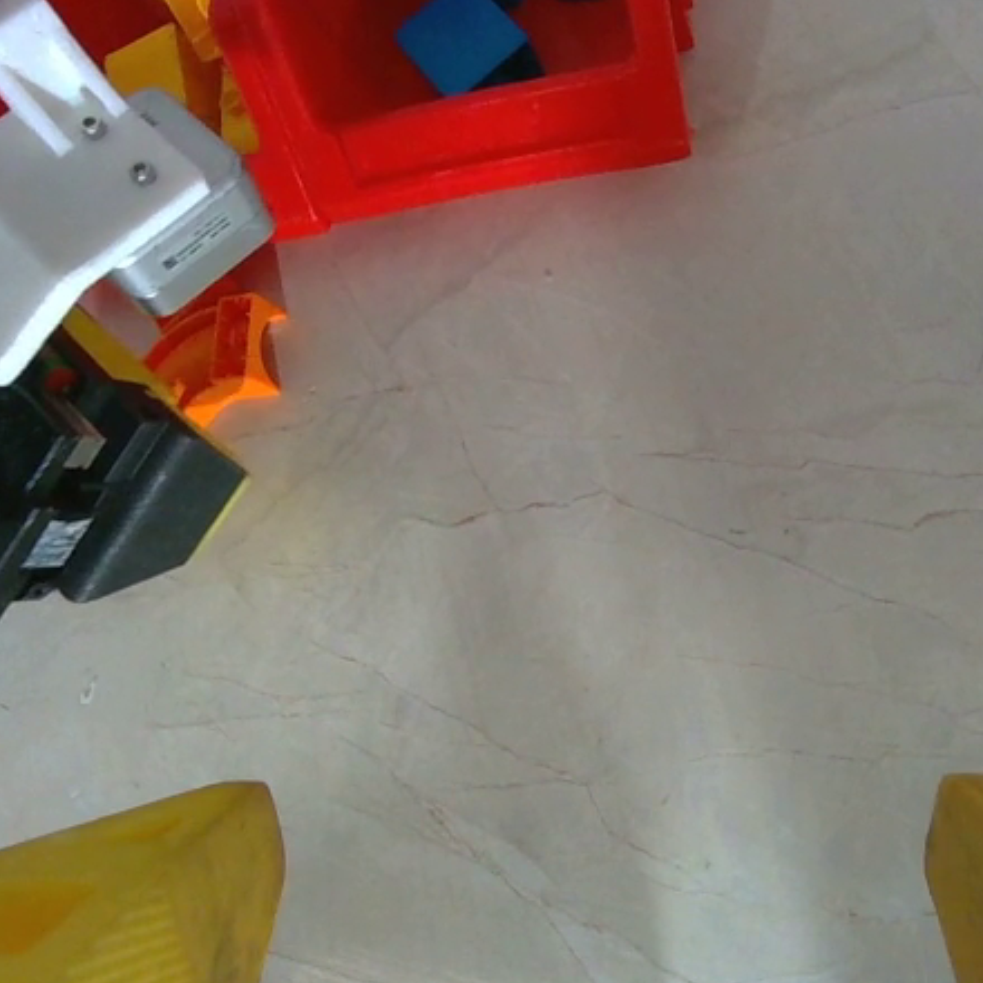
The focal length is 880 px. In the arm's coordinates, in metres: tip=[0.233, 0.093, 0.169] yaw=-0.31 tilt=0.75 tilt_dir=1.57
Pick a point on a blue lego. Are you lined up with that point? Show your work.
Blue lego: at (461, 41)
Going straight down, the gripper lands at: (759, 757)
Gap right in the picture ≈ -0.076 m
Gap up in the picture ≈ 0.217 m
Picture right, in the arm's axes = (cos(yaw), sin(yaw)) = (cos(-0.31), sin(-0.31)) = (0.952, -0.305)
Picture up, in the arm's axes = (-sin(yaw), cos(yaw)) = (0.305, 0.952)
Move = gap right · picture right + gap up · picture up = -0.076 · (0.952, -0.305) + 0.217 · (0.305, 0.952) = (-0.006, 0.230) m
Goal = tip + move = (0.233, 0.093) + (-0.006, 0.230) = (0.227, 0.323) m
Distance to move = √((-0.006)² + 0.230²) = 0.230 m
Lined up (within 0.02 m)? 0.230 ≥ 0.02, so no
